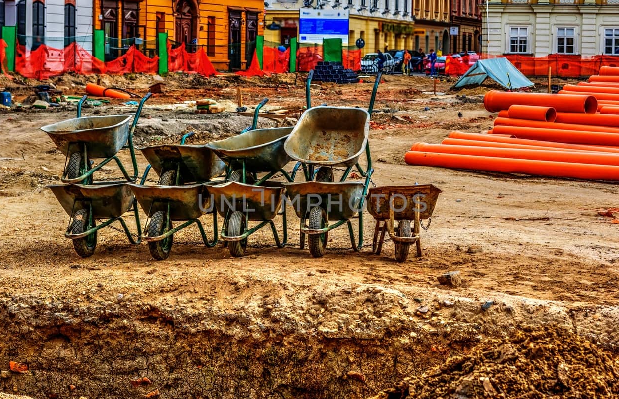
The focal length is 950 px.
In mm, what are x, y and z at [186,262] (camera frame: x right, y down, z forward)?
(-1006, 513, 7774)

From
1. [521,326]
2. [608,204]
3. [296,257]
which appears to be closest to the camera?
[521,326]

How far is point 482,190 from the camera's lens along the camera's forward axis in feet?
43.5

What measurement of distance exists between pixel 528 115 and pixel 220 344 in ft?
40.7

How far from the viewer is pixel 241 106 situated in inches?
876

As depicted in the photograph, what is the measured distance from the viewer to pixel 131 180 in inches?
352

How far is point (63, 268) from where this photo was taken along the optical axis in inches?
302

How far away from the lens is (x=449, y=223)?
33.6 ft

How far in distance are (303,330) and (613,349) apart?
1.93 meters

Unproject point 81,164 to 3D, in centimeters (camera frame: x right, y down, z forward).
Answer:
(-205, -31, 859)

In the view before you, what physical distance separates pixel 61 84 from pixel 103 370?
24.8 meters

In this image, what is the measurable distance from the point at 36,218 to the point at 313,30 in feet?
128

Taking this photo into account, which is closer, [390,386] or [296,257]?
[390,386]

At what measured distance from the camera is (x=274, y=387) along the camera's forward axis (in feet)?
19.9

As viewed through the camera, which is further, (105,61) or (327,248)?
(105,61)

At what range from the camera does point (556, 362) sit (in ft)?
14.4

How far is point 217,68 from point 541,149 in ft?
108

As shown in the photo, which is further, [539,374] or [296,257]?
[296,257]

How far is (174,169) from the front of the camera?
28.0 feet

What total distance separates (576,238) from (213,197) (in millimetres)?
3771

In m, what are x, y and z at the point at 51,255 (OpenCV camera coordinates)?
(-2.29, 0.49, 8.46)

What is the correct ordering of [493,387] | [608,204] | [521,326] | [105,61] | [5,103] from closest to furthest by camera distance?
[493,387] → [521,326] → [608,204] → [5,103] → [105,61]

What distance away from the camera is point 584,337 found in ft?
18.9
